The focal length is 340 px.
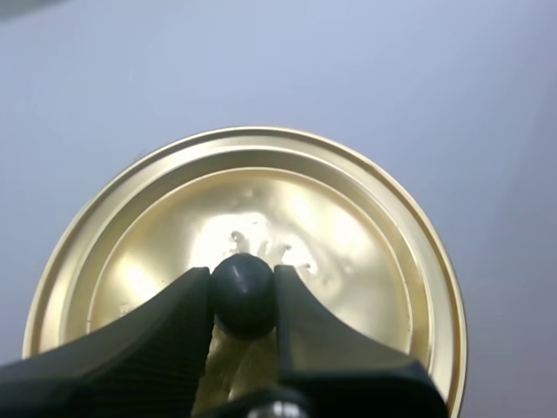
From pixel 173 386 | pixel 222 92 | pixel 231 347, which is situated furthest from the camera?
pixel 222 92

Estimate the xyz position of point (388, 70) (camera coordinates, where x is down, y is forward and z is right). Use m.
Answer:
(-0.143, 0.364, 0.114)

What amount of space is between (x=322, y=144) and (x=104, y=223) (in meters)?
0.096

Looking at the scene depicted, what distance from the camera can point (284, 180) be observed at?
0.485ft

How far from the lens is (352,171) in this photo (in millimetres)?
145

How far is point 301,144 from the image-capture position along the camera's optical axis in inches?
5.75

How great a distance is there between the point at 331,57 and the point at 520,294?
34.7 cm

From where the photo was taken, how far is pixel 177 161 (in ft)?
0.468

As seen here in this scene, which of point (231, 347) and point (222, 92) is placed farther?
point (222, 92)

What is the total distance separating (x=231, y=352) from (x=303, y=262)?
0.045 metres

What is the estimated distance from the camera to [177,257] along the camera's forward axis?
140 mm

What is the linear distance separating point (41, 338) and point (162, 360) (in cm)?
8.6

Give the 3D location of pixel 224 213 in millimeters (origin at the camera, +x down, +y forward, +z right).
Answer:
(4, 142, -24)

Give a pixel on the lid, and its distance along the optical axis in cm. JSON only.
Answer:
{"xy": [348, 226], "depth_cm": 14.6}

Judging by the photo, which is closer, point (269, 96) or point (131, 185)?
point (131, 185)

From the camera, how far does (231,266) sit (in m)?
0.115

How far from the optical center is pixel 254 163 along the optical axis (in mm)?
147

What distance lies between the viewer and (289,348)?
6.3 cm
